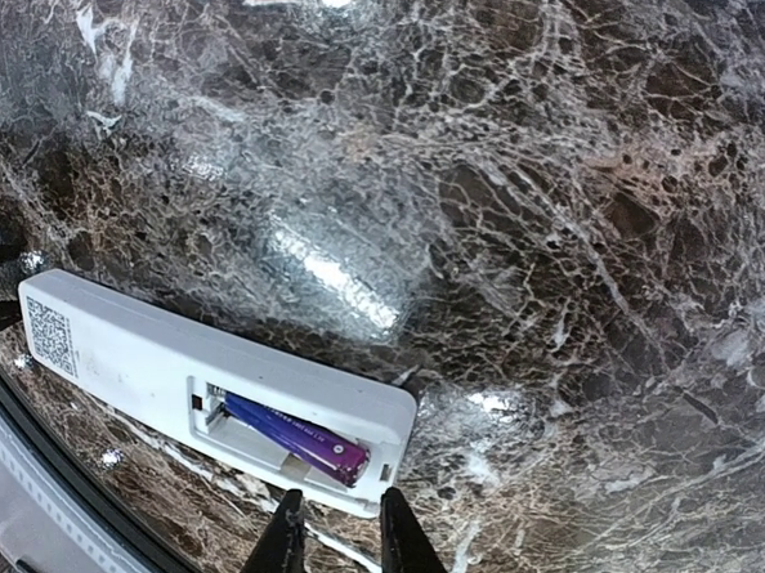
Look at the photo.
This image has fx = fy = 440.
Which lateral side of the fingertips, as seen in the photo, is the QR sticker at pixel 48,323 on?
Left
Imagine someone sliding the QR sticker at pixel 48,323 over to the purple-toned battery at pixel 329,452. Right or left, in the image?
Right
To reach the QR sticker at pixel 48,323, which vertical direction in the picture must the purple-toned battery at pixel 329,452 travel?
Up
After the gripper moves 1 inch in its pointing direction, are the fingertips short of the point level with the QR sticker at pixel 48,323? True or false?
True
